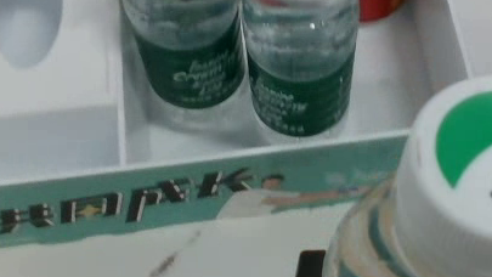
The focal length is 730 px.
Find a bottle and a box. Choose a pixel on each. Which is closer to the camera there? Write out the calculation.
Bottle: at (301, 4), depth ~ 34.1 cm
Box: at (41, 150), depth ~ 41.7 cm
Depths: 34.1 < 41.7
Answer: bottle
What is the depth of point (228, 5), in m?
0.379
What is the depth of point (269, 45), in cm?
35.9
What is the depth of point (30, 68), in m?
0.411
